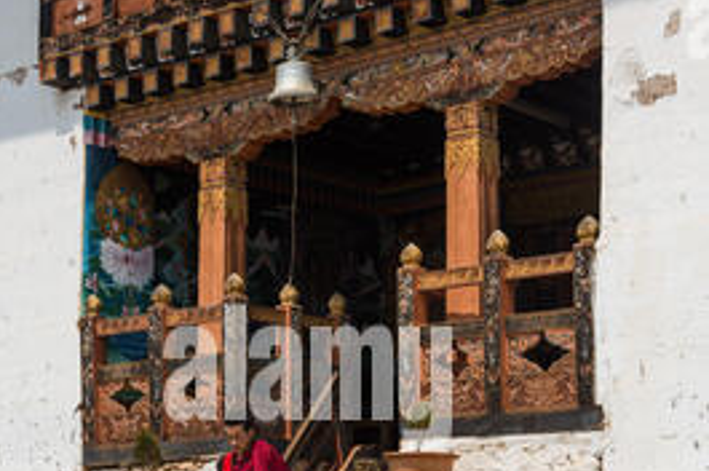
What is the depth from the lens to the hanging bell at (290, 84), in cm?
814.1
